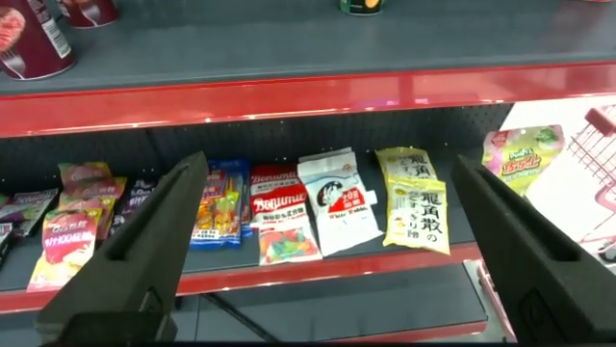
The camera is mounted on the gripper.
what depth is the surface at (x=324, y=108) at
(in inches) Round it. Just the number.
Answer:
13
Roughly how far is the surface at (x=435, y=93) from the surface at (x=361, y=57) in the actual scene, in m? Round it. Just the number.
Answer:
0.09
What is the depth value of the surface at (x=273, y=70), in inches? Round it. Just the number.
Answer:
13
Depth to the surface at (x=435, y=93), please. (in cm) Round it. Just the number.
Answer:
34
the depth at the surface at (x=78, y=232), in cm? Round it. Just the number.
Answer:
63
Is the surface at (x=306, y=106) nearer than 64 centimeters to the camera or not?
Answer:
yes
